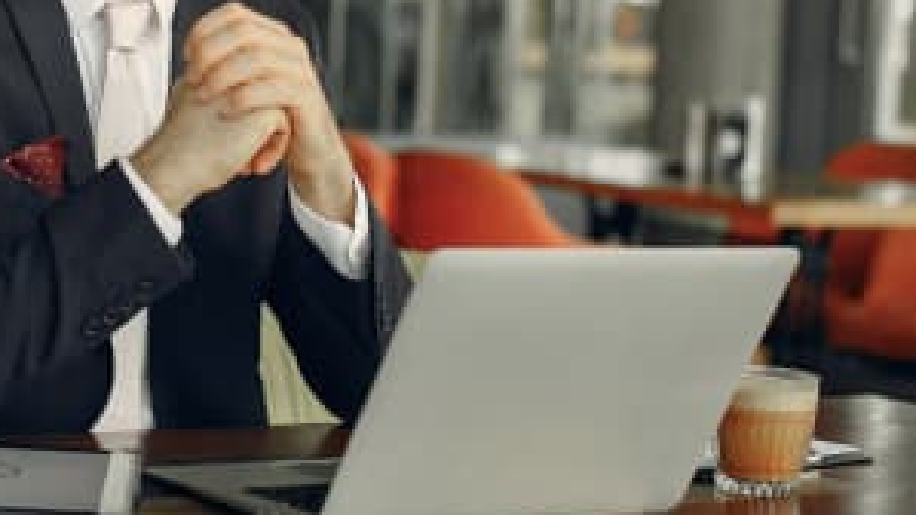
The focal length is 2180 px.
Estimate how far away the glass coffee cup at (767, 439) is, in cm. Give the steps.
Opposite edges: (767, 366), (767, 497)
True span: about 10.1 cm
Span in pixels = 497 - 366 = 131 px
Distance from the camera = focal length * true span / span in pixels = 2180 * 10.1 / 131 = 168.1 cm
